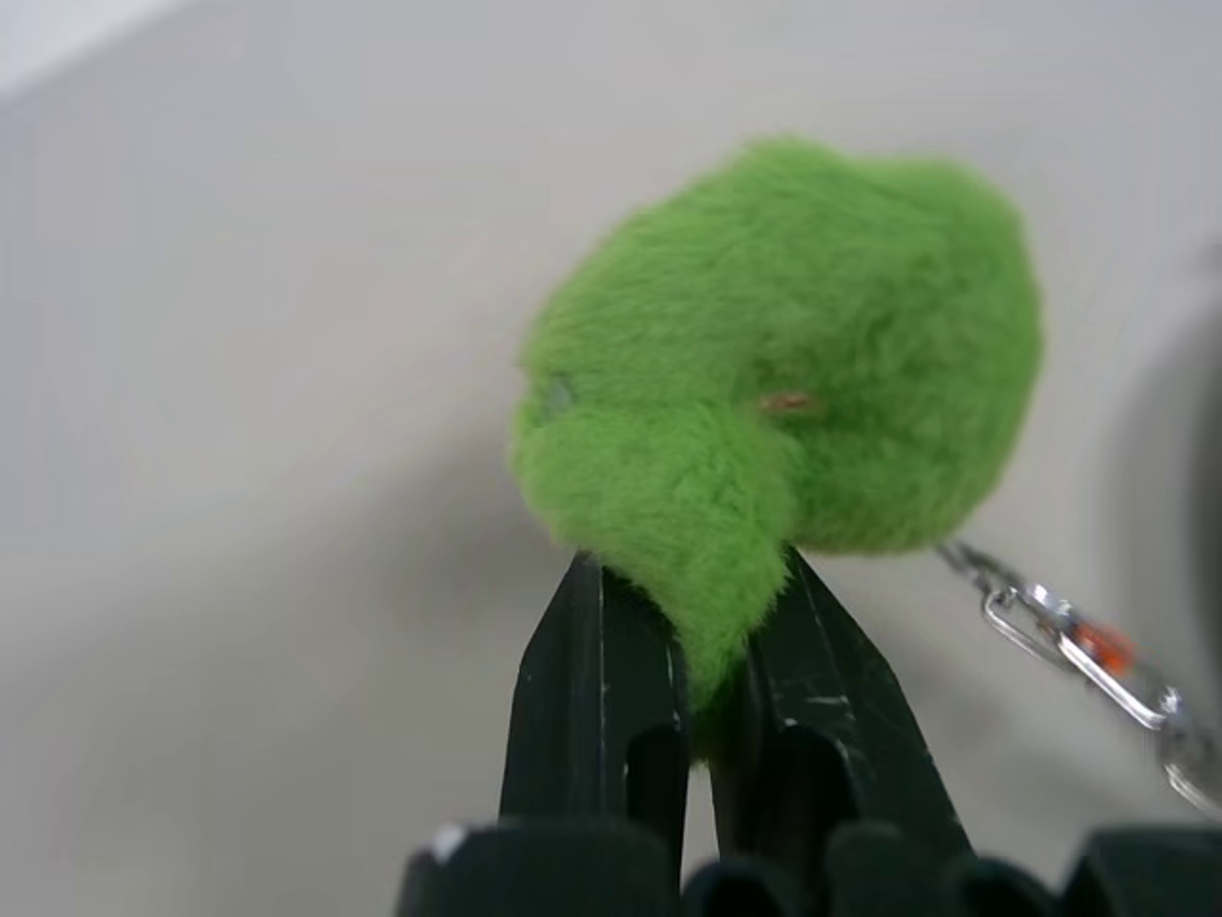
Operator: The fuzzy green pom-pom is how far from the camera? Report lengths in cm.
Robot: 7.1 cm
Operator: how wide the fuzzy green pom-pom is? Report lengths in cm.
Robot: 5.4 cm
